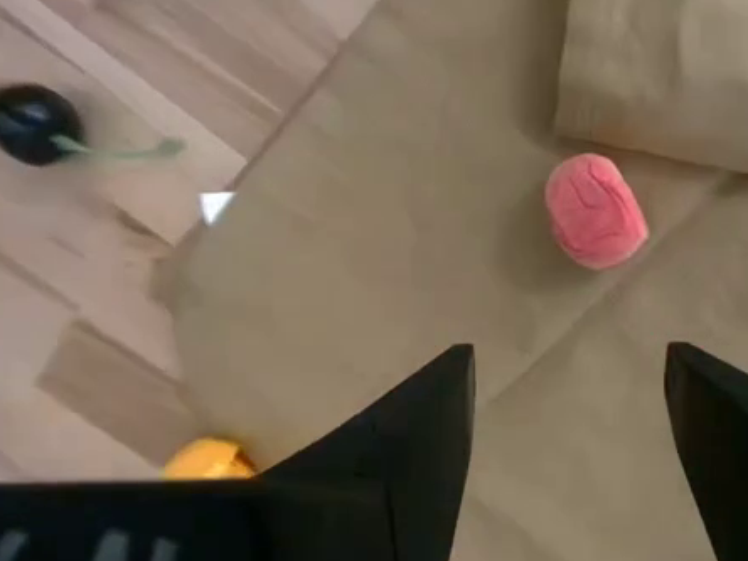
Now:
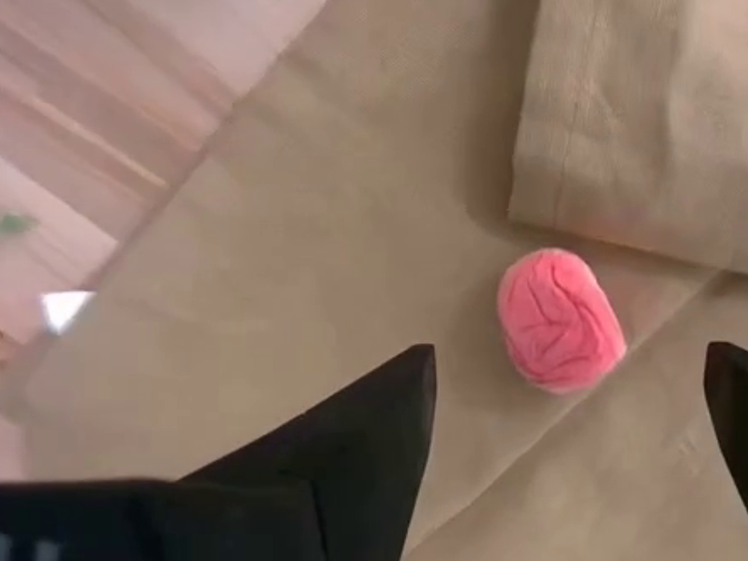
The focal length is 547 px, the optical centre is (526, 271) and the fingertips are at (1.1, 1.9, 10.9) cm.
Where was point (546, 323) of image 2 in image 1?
[586, 214]
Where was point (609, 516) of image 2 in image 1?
[638, 387]
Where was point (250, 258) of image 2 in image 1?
[352, 167]
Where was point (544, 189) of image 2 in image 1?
[582, 106]
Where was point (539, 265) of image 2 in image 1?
[579, 168]
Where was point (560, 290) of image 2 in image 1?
[595, 188]
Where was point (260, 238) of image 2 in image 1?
[360, 151]
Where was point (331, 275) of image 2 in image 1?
[414, 182]
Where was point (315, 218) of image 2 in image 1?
[402, 135]
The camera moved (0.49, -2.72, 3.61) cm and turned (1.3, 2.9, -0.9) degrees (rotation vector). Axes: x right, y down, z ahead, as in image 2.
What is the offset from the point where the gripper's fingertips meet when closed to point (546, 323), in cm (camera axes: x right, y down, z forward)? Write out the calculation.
In image 1: (586, 214)
Lens distortion: small
Corrected for the turn = (586, 214) rotated by (-1.3, -2.9, 0.9) degrees = (559, 227)
Disparity in y = 227 − 323 = -96 px
Pixels from centre = 227 − 271 = -44 px
Depth = (focal length × move down − pixels from centre × move ahead) / disparity = (547 × (-2.72) − (-44) × 3.61) / (-96) = (-1487.84 − (-158.84)) / (-96) = -1329 / (-96) = 13.8 cm
Right of the camera = (x − centre x) × depth / focal length = (546 − 526) × 13.8 / 547 = 0.5 cm
Down from the camera = (y − centre y) × depth / focal length = (323 − 271) × 13.8 / 547 = 1.3 cm
Offset = (right, down, depth) − fingertips = (0.5, 1.3, 13.8) − (1.1, 1.9, 10.9) = (-0.6, -0.6, 2.9) cm
Between the fingers? no
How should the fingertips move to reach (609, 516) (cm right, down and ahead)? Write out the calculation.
In image 1: (638, 387)
Lens distortion: small
Corrected for the turn = (638, 387) rotated by (-1.3, -2.9, 0.9) degrees = (608, 400)
Disparity in y = 400 − 516 = -116 px
Pixels from centre = 400 − 271 = 129 px
Depth = (focal length × move down − pixels from centre × move ahead) / disparity = (547 × (-2.72) − 129 × 3.61) / (-116) = (-1487.84 − 465.69) / (-116) = -1953.53 / (-116) = 16.8 cm
Right of the camera = (x − centre x) × depth / focal length = (609 − 526) × 16.8 / 547 = 2.5 cm
Down from the camera = (y − centre y) × depth / focal length = (516 − 271) × 16.8 / 547 = 7.5 cm
Offset = (right, down, depth) − fingertips = (2.5, 7.5, 16.8) − (1.1, 1.9, 10.9) = (1.4, 5.6, 5.9) cm
Between the fingers? no
